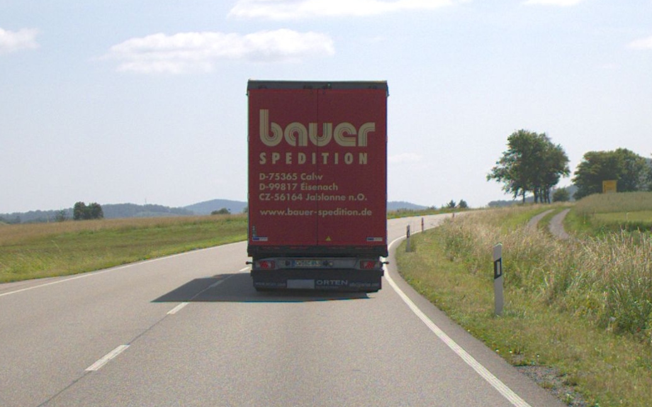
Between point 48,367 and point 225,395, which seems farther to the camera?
point 48,367

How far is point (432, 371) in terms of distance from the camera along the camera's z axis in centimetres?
2112

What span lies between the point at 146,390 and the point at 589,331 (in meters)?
10.2

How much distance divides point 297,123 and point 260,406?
21.5 m

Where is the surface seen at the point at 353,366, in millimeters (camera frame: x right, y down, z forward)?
(274, 1618, 21566)

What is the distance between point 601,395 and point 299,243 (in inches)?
800

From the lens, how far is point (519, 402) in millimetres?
17734

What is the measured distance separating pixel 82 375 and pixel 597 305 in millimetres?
13900

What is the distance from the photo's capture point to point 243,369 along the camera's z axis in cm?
2117

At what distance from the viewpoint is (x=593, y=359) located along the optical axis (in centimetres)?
2261

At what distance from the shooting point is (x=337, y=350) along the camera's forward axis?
2419cm

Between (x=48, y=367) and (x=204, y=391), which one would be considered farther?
(x=48, y=367)

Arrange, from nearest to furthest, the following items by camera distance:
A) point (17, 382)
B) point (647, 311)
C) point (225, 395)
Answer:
1. point (225, 395)
2. point (17, 382)
3. point (647, 311)

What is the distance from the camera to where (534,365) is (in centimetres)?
2215

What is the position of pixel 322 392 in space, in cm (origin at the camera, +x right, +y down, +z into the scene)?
(-3, 162, 1860)

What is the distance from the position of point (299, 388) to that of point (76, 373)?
2462mm

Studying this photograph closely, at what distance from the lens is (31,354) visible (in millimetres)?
23384

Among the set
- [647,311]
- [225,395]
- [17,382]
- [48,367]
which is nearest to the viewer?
[225,395]

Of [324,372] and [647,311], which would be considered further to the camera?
[647,311]

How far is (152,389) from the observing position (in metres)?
18.7

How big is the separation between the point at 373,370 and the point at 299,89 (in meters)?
17.8

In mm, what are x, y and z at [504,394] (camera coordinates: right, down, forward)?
(1516, 1618, 18342)

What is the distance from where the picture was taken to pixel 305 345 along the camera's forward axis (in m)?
24.9
